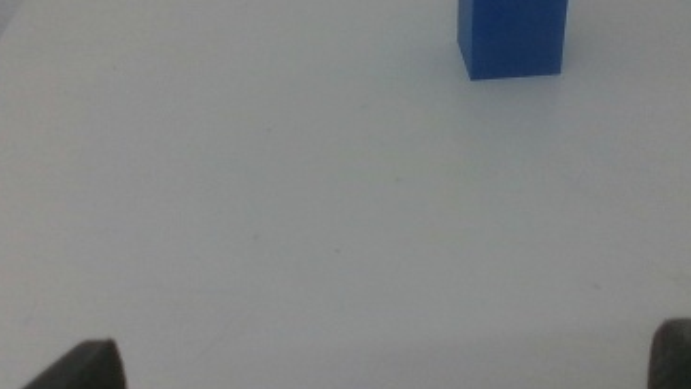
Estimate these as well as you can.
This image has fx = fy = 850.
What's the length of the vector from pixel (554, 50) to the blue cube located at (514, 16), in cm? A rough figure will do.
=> 3
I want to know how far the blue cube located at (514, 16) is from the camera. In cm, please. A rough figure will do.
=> 44
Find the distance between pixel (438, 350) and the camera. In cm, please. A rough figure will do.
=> 31
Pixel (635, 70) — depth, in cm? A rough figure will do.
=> 47
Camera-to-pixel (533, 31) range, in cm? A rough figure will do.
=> 45
